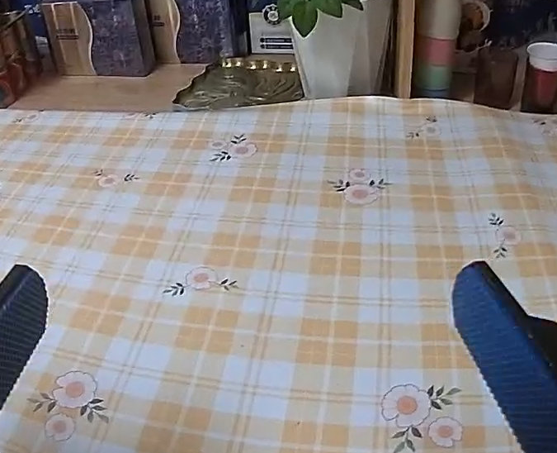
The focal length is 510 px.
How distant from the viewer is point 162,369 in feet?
1.35

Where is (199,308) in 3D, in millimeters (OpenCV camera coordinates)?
(-72, 77, 463)

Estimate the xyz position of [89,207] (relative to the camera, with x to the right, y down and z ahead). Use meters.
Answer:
(-0.225, -0.017, 0.582)

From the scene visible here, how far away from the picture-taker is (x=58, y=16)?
2.894ft

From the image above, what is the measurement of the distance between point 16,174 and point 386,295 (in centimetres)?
51.0

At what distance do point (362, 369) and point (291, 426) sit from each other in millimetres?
76

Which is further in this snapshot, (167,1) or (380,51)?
(167,1)

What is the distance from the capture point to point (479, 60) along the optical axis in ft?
2.44

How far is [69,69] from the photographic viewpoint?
960mm

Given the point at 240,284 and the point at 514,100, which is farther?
the point at 514,100

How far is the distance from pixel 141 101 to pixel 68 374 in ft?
1.88

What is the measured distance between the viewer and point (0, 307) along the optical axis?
3.59 inches

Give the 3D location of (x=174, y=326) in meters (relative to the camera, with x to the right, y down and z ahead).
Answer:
(-0.091, 0.092, 0.446)

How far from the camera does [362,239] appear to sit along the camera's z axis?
524 mm

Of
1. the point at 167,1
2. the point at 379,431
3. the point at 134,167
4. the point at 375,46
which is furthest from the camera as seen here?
the point at 167,1

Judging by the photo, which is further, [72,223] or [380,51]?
[380,51]

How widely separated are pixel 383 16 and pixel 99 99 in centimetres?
52.5

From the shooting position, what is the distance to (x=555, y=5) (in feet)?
2.67

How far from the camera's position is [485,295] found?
103 millimetres

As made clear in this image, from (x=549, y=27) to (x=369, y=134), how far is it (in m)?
0.51

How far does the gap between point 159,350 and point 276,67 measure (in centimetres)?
64.7

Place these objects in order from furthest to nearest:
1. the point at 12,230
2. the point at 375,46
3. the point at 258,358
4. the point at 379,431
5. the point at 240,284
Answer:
the point at 375,46, the point at 12,230, the point at 240,284, the point at 258,358, the point at 379,431

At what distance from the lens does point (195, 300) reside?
47.0cm
